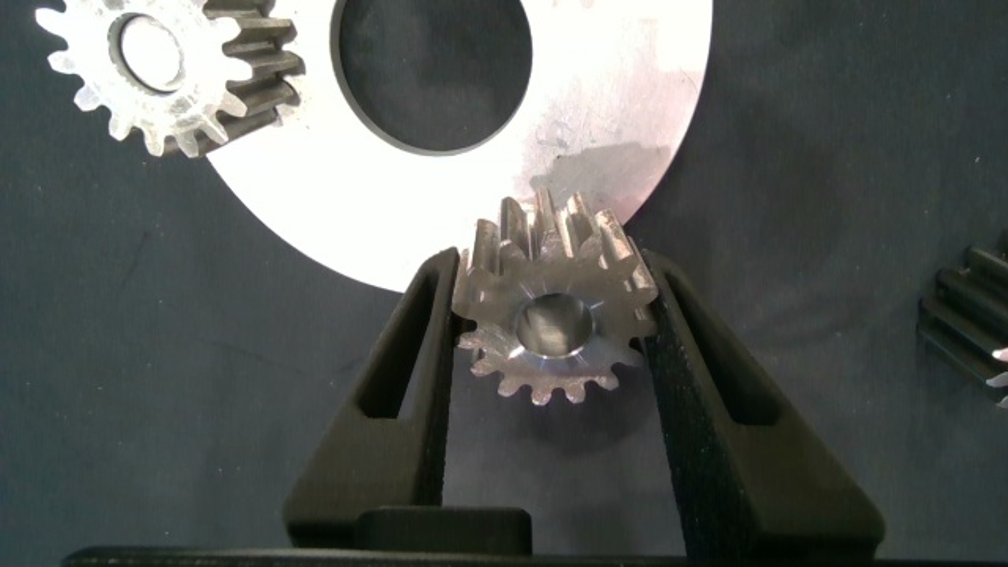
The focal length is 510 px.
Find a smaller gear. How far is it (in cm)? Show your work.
Pixel: (555, 315)
Endpoints: (546, 401), (562, 208)
Apparent size = sqrt((562 - 546)^2 + (401 - 208)^2) = 194 px
Actual size: about 4.4 cm
Depth = focal length * actual size / apparent size = 510 * 4.4 / 194 = 11.6 cm
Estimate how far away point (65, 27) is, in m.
0.104
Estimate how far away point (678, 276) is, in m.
0.106
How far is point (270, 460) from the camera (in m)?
0.202
